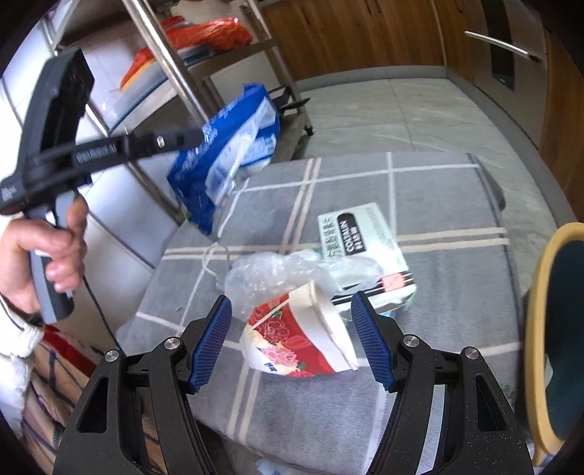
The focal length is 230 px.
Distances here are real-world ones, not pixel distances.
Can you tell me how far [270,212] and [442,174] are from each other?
0.826 feet

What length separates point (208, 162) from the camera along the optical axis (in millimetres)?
179

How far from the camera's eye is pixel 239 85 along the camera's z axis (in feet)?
3.053

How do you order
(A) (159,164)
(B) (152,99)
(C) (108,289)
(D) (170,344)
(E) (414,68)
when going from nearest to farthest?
(D) (170,344)
(B) (152,99)
(C) (108,289)
(A) (159,164)
(E) (414,68)

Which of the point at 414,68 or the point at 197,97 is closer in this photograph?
the point at 197,97

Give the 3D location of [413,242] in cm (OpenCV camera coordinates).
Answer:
(12.7, 0.1, 21.3)

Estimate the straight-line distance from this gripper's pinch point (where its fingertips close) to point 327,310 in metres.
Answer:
0.023

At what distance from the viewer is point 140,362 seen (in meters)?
0.061

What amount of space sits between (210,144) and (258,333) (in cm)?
15.7

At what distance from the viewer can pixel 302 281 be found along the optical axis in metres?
0.148

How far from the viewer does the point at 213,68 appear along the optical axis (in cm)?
34.4

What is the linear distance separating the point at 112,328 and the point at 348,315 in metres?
0.688

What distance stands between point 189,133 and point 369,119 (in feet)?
3.008

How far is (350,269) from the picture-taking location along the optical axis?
0.177 meters

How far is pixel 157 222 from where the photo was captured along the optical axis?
0.642 m

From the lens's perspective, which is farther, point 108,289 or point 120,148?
point 108,289

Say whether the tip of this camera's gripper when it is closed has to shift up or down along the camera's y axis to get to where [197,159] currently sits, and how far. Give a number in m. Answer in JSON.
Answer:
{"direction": "up", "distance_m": 0.106}

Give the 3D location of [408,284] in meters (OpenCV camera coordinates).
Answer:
(0.090, 0.033, 0.157)

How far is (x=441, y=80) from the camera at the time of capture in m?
0.935

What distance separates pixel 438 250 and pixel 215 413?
28.4 cm

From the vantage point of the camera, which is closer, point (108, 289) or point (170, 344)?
point (170, 344)

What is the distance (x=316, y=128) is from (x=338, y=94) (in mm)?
474

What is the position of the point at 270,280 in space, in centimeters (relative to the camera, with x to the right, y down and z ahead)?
(-1.6, 2.7, 15.6)

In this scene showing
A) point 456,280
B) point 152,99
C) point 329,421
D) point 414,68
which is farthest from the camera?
point 414,68

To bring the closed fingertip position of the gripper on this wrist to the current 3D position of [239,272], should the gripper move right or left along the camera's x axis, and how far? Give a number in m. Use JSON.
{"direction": "left", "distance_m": 0.042}

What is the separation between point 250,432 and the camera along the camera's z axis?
0.151 meters

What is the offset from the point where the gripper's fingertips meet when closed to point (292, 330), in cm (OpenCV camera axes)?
(-0.1, 1.9, 0.5)
